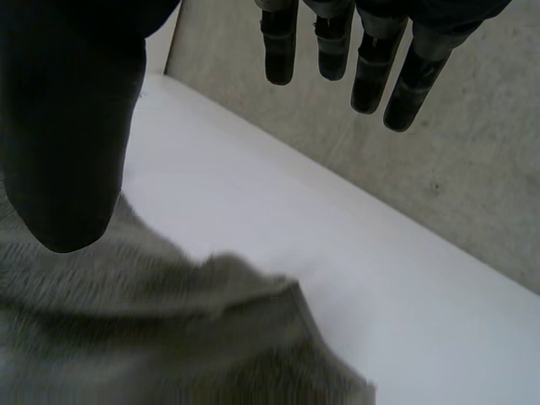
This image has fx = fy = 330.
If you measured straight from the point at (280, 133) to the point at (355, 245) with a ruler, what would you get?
Approx. 39.3 centimetres
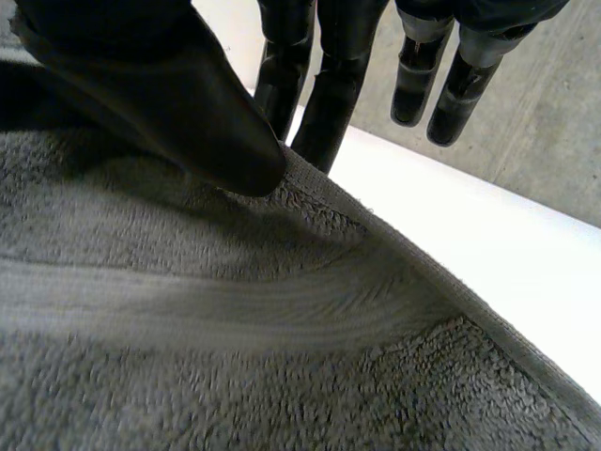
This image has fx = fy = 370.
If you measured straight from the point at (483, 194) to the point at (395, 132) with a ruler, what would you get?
Approx. 21.8 centimetres
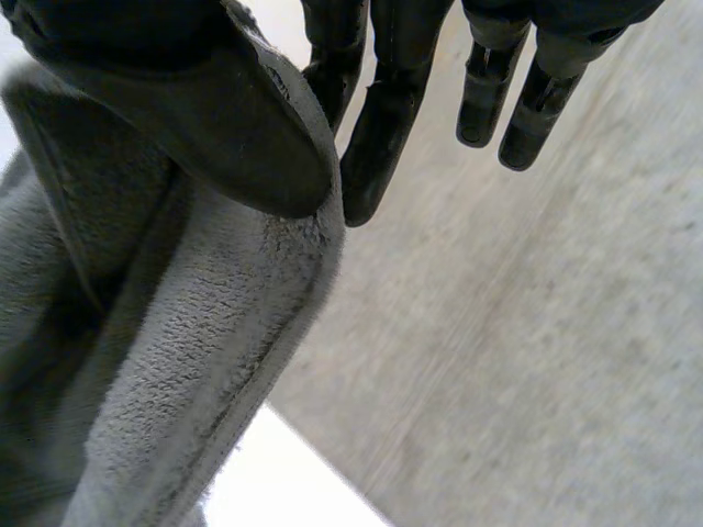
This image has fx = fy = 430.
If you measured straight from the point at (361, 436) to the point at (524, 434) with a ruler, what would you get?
Approx. 24.9 centimetres
